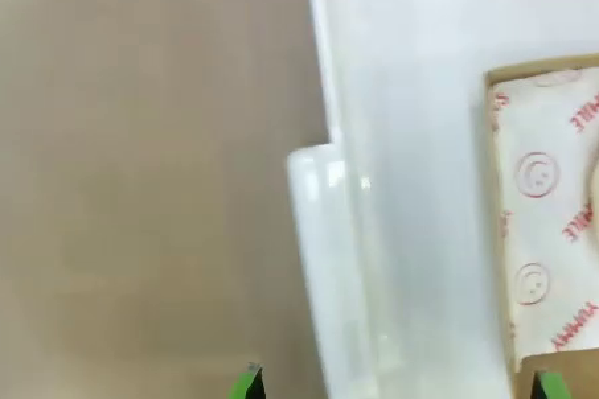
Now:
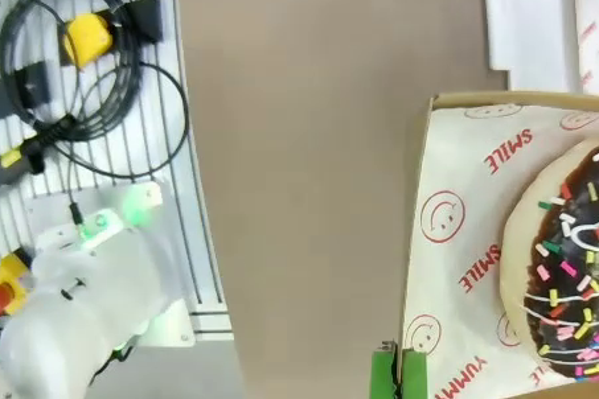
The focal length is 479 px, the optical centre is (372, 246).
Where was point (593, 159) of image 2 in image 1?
moved
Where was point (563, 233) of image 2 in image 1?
moved
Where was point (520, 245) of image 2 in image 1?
moved
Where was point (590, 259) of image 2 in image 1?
moved
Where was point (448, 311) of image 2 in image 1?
moved
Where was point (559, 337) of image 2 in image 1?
moved
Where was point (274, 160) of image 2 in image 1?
out of view
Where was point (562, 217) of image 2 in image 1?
moved
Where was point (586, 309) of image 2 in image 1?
moved
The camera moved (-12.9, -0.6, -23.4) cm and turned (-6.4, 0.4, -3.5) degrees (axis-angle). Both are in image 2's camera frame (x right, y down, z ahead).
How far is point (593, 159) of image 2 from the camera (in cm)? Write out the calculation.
Match in image 1: it moved, so can't triangulate
Depth ≈ 13.8 cm
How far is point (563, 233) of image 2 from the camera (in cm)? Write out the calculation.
Match in image 1: it moved, so can't triangulate
Depth ≈ 13.6 cm
